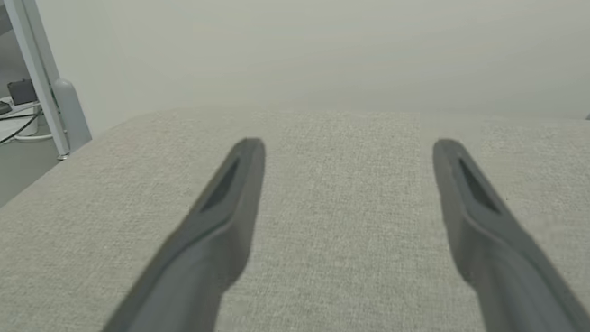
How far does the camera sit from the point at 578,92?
2.061 feet

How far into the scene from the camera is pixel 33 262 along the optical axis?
12.06 inches

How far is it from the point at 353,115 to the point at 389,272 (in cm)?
21.2

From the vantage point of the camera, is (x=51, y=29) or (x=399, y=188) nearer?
(x=399, y=188)

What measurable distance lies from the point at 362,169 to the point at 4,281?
0.240 meters

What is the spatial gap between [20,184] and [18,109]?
0.367 metres

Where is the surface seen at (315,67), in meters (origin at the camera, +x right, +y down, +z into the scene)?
(0.035, -0.168, 0.744)

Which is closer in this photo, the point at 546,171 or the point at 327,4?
the point at 546,171

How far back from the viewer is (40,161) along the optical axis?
1.215 meters

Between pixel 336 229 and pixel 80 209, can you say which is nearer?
pixel 336 229

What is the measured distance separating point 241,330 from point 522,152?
25.4cm

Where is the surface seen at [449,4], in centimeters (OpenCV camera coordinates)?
(22.8, -24.0, 61.7)

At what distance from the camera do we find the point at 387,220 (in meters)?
0.288

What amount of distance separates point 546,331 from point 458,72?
2.210 ft

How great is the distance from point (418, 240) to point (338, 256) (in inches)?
1.97

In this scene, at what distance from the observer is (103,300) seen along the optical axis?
267mm

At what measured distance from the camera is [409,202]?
0.301 meters

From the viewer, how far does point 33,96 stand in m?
1.445

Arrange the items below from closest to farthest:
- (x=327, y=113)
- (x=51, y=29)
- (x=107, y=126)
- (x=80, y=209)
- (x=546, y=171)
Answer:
(x=546, y=171) < (x=80, y=209) < (x=327, y=113) < (x=51, y=29) < (x=107, y=126)

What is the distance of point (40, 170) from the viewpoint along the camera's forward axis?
1.185 metres

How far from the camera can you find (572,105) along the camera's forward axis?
2.109 feet

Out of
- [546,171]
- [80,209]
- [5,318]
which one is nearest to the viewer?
[5,318]

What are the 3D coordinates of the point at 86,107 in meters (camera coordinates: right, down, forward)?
(-0.420, -0.120, 0.954)
